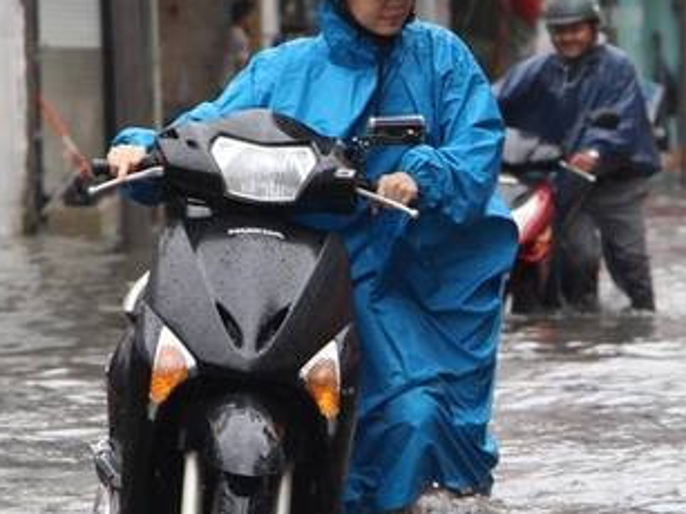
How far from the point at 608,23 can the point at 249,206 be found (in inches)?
1706

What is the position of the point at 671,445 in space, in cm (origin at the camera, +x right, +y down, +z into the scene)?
(95, 55, 1171)

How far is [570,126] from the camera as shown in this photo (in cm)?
1876

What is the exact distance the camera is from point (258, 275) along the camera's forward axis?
8707 mm

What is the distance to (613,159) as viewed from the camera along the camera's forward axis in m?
18.6

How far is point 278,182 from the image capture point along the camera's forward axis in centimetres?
876

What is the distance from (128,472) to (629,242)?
1006 centimetres

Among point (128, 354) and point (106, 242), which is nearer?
point (128, 354)

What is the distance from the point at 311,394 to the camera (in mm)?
8701

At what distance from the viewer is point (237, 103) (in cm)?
945

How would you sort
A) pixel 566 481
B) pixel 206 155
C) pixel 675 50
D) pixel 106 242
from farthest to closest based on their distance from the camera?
pixel 675 50, pixel 106 242, pixel 566 481, pixel 206 155

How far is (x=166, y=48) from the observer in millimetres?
34304

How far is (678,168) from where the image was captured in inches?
1856

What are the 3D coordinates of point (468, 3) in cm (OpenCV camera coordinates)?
(135, -274, 4359)

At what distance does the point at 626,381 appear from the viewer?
566 inches

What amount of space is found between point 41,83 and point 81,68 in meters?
1.05

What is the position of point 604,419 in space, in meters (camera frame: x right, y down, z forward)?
(0.83, 0.51, 12.78)

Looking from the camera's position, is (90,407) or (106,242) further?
(106,242)

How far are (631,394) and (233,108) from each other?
180 inches

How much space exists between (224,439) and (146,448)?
0.26 m

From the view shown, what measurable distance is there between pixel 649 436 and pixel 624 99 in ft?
22.1

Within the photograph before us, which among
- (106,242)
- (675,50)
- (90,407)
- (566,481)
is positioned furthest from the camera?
(675,50)

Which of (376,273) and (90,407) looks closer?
(376,273)
